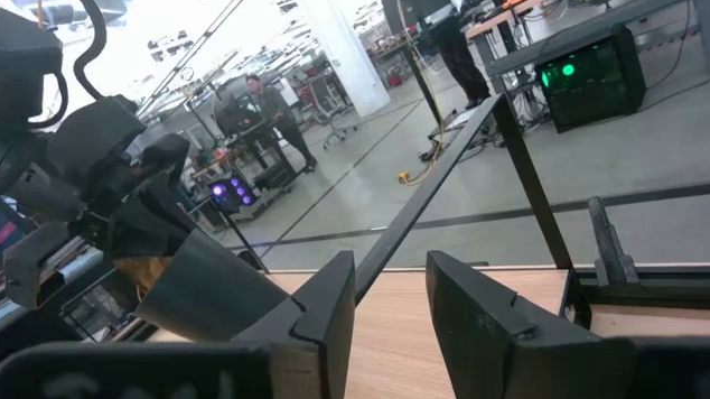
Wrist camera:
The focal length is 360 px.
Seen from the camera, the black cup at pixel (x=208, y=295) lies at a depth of 29 cm.
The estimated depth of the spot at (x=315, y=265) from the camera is 262 cm.
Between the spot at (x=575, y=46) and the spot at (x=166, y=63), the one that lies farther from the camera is the spot at (x=166, y=63).
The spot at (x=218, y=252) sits 31 cm from the camera.
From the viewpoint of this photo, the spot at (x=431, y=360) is 27 cm away.
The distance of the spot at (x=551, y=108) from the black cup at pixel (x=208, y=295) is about 247 cm.
